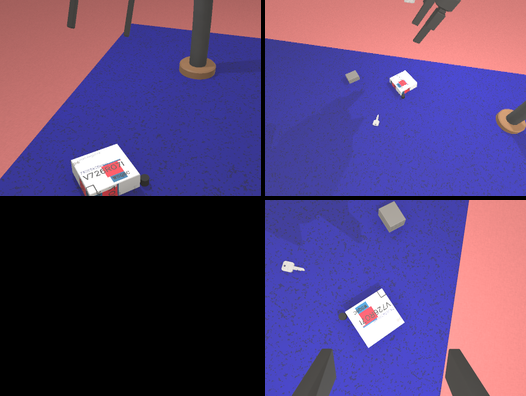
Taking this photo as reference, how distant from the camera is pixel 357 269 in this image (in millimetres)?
348

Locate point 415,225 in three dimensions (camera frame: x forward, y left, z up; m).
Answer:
(0.382, -0.045, 0.169)

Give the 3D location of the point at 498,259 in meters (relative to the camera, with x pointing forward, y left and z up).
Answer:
(1.121, -0.687, 0.255)

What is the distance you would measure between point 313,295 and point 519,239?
1.384 m

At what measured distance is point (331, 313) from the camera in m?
0.328

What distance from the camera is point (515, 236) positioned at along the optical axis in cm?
116.6

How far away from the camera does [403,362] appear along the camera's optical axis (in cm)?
33.8

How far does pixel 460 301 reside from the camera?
1041 millimetres

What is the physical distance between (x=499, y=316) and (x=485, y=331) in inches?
5.34

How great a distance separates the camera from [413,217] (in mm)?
384

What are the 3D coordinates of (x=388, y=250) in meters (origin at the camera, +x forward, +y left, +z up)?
(0.364, 0.017, 0.107)

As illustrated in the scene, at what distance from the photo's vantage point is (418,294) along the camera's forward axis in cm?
36.2

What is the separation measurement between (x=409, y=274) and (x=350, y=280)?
0.130 m

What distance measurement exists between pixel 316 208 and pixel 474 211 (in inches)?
44.68

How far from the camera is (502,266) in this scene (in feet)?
3.672

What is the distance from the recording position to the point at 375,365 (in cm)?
32.9

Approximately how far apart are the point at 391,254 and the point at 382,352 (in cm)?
21.2
